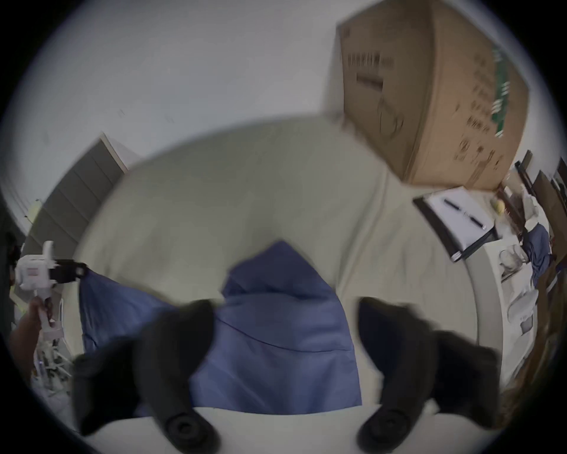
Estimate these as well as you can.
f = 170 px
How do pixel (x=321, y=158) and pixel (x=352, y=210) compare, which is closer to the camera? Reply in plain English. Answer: Looks like pixel (x=352, y=210).
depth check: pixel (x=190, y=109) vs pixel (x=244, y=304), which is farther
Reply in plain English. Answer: pixel (x=190, y=109)
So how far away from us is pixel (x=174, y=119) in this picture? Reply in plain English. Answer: 66.7cm, roughly.
